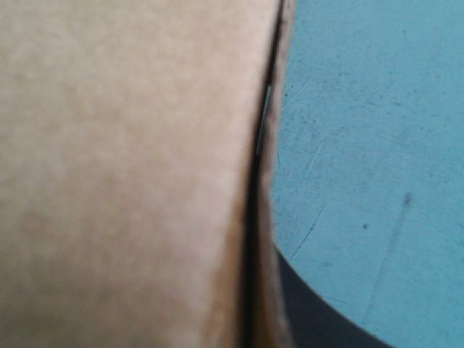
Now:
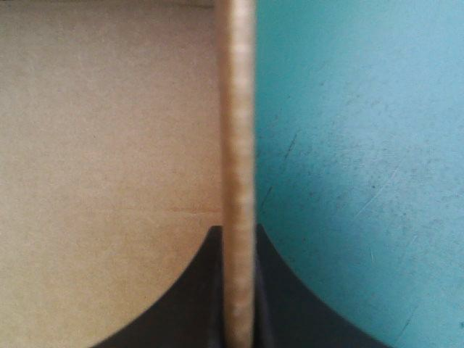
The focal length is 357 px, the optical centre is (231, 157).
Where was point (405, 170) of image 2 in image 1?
[317, 79]
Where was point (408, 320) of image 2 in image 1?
[313, 225]
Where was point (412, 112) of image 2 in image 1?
[326, 29]
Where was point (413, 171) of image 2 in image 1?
[324, 81]
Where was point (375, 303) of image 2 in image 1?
[280, 208]
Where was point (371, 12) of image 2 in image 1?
out of view
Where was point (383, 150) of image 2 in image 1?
[298, 59]
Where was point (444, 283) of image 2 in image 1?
[349, 187]
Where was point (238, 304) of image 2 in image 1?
moved
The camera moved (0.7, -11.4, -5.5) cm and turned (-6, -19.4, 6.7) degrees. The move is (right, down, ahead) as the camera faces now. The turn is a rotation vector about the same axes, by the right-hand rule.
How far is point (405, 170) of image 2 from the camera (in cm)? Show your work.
In image 1: (317, 79)
Lens distortion: small
Without the rotation = (317, 79) rotated by (6, 19.4, -6.7) degrees = (453, 3)
Disparity in y = 3 - 170 = -167 px
Pixels from centre = 3 - 157 = -154 px
Depth = (focal length * move down - pixels from centre * move ahead) / disparity = (357 * (-11.4) - (-154) * (-5.5)) / (-167) = (-4069.8 - 847) / (-167) = -4916.8 / (-167) = 29.4 cm
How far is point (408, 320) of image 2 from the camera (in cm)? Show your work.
In image 1: (313, 225)
Lens distortion: small
Without the rotation = (313, 225) rotated by (6, 19.4, -6.7) degrees = (461, 175)
Disparity in y = 175 - 320 = -145 px
Pixels from centre = 175 - 157 = 18 px
Depth = (focal length * move down - pixels from centre * move ahead) / disparity = (357 * (-11.4) - 18 * (-5.5)) / (-145) = (-4069.8 - (-99)) / (-145) = -3970.8 / (-145) = 27.4 cm
